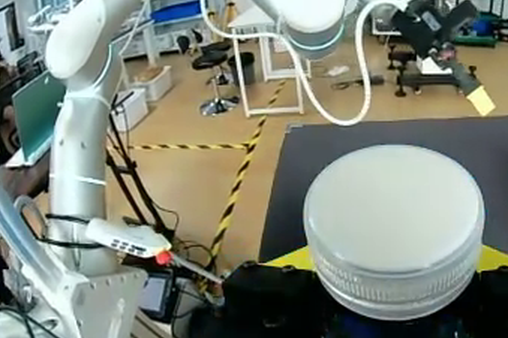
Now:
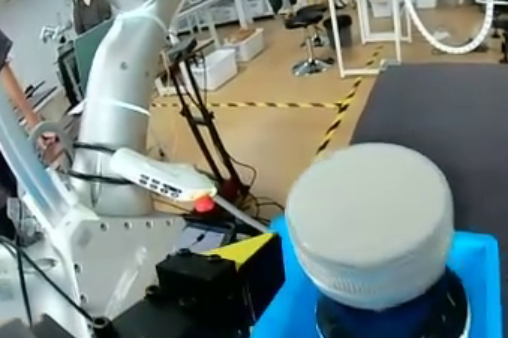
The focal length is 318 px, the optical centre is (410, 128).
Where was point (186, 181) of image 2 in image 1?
[149, 241]
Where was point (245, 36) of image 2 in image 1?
[154, 75]
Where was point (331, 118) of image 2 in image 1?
[241, 159]
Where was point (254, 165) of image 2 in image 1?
[176, 209]
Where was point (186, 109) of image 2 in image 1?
[110, 159]
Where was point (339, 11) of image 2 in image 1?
[242, 46]
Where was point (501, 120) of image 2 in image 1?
hidden
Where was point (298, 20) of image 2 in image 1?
[205, 60]
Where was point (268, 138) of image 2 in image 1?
[184, 181]
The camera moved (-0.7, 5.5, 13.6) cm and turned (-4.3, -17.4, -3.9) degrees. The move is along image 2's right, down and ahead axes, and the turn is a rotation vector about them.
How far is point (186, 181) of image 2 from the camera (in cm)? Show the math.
Same point in image 1: (149, 241)
Lens distortion: too large to triangulate
Depth by eye: about 33.8 cm
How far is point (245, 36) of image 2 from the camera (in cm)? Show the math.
Same point in image 1: (154, 75)
Lens distortion: too large to triangulate
Depth by eye: about 276.9 cm
